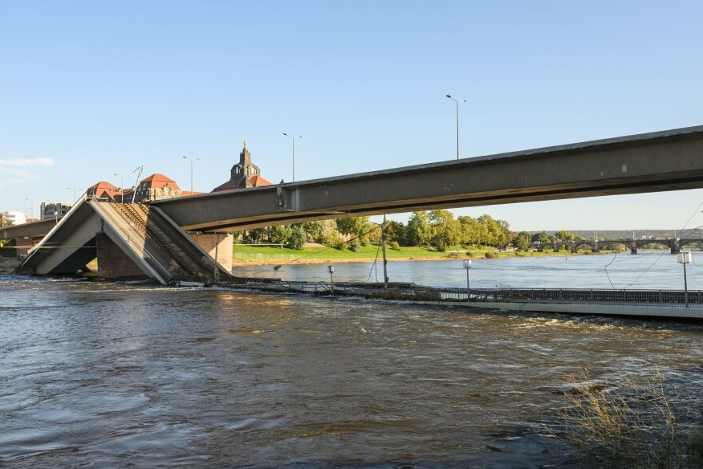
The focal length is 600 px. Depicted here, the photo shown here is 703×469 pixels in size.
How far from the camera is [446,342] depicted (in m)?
22.9

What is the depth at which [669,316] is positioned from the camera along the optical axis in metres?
28.5

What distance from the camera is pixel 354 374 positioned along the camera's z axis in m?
16.9

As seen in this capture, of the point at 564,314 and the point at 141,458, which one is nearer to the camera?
the point at 141,458

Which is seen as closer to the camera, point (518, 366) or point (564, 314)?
point (518, 366)

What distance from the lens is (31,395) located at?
14.6 metres

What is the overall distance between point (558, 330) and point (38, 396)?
20.5 metres

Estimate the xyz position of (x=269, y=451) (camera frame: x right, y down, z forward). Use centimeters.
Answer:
(-142, 376, 1034)

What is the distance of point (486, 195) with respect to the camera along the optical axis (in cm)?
4127

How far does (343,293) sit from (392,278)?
33.7 metres

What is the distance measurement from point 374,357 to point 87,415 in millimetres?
9392

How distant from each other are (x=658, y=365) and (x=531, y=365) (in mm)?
3869

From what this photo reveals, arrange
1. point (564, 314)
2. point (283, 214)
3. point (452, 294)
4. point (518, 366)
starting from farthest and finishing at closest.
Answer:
point (283, 214), point (452, 294), point (564, 314), point (518, 366)

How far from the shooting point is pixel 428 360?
62.3 ft

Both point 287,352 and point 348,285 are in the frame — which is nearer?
point 287,352

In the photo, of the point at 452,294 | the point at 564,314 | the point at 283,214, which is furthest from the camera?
the point at 283,214

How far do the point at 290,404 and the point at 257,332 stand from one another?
12.9 m

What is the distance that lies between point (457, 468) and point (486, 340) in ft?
47.2

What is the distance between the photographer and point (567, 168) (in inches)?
1382

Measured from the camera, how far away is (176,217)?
6305 centimetres

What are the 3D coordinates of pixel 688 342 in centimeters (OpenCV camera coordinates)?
(1288, 412, 2274)

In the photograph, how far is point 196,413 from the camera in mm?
12713

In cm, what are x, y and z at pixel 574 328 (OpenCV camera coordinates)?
(1007, 425, 2687)
